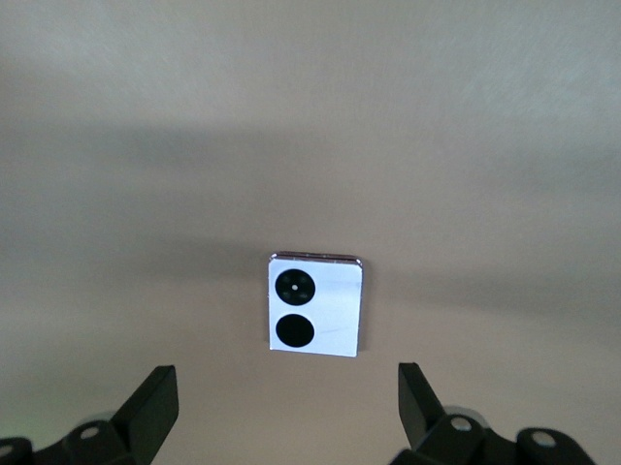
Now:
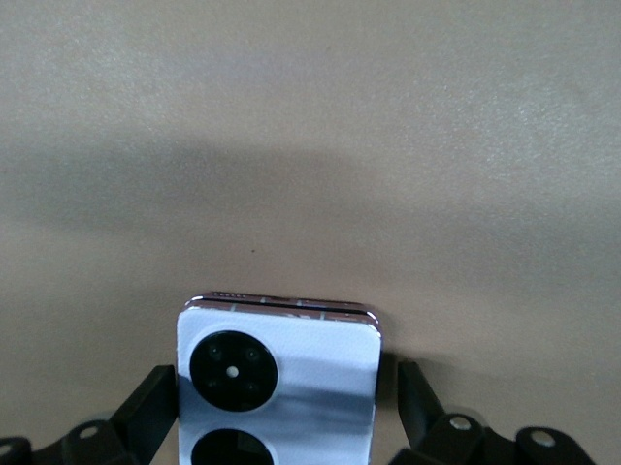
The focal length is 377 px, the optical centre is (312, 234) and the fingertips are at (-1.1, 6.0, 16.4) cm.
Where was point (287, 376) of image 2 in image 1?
[320, 289]
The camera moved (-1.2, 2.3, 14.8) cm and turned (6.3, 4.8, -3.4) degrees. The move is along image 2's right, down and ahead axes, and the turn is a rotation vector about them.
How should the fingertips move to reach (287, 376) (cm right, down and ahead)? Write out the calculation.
Match in image 1: (320, 289)
Lens distortion: small
With the camera's turn undone = (320, 289) rotated by (-6.3, -4.8, 3.4) degrees = (284, 332)
Disparity in y = 332 − 376 = -44 px
Pixels from centre = 332 − 234 = 98 px
Depth = (focal length × move down − pixels from centre × move ahead) / disparity = (377 × 2.3 − 98 × 14.8) / (-44) = (867.1 − 1450.4) / (-44) = -583.3 / (-44) = 13.3 cm
Right of the camera = (x − centre x) × depth / focal length = (287 − 312) × 13.3 / 377 = -0.9 cm
Down from the camera = (y − centre y) × depth / focal length = (376 − 234) × 13.3 / 377 = 5.0 cm
From the fingertips = (right, down, depth) − fingertips = (-0.9, 5.0, 13.3) − (-1.1, 6.0, 16.4) = (0.2, -1.0, -3.1) cm
Between the fingers? maybe
